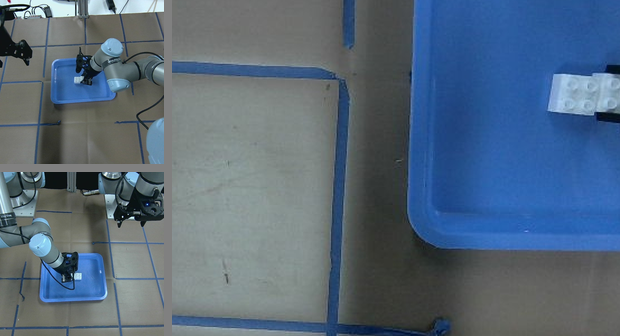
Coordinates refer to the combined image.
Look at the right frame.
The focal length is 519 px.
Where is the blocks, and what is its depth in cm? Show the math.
Location: (594, 93)
Opposite edges: (594, 74), (594, 113)
Size in the image = 113 - 74 = 39 px
Actual size ~ 3.2 cm
Distance from the camera = focal length * actual size / size in the image = 519 * 3.2 / 39 = 42.6 cm
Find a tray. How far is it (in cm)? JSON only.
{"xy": [500, 180], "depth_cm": 46.8}
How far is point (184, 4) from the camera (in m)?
0.453
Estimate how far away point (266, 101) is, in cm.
46.5
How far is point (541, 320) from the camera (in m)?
0.491
